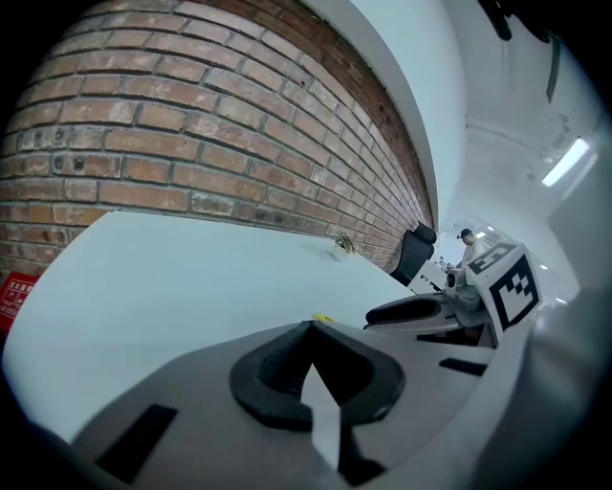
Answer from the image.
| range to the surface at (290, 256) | 0.34 m |
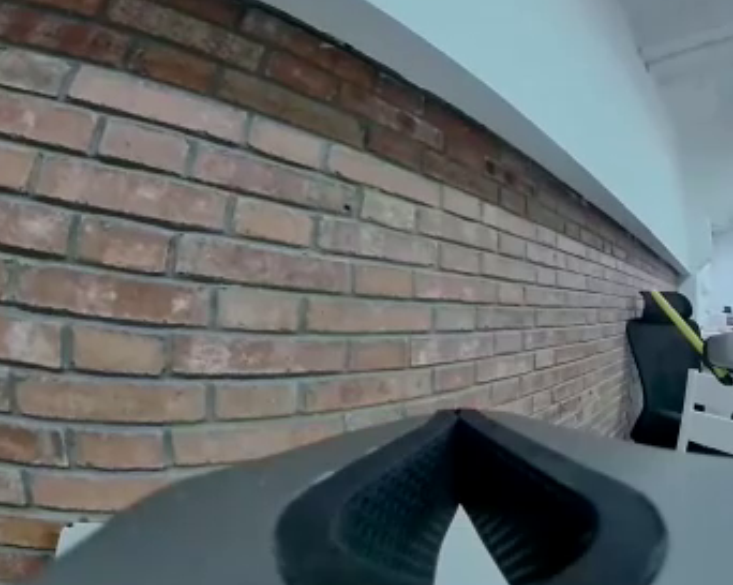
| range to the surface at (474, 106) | 0.51 m |
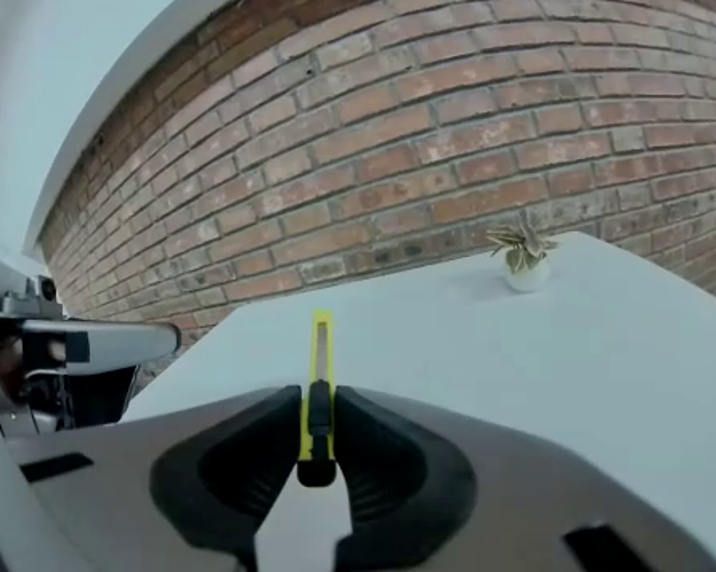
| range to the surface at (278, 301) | 0.55 m |
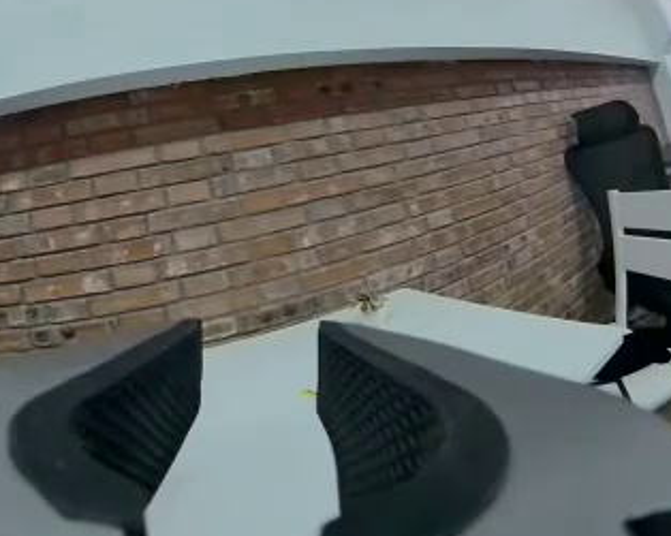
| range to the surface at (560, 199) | 1.28 m |
